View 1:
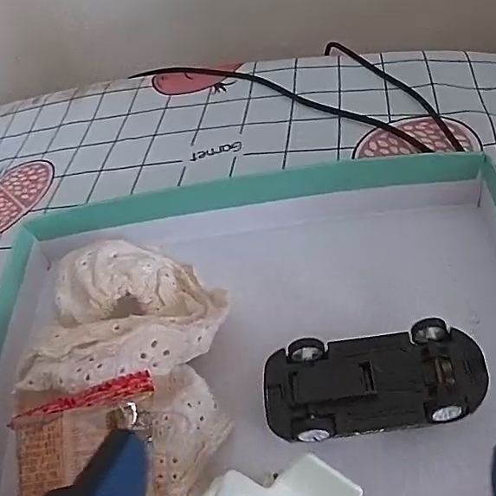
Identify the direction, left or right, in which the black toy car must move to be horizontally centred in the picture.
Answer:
Left.
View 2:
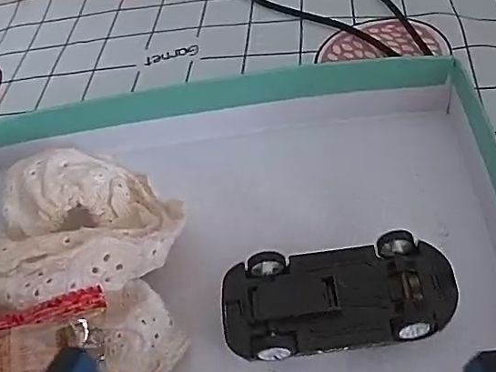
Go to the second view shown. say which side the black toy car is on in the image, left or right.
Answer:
Right.
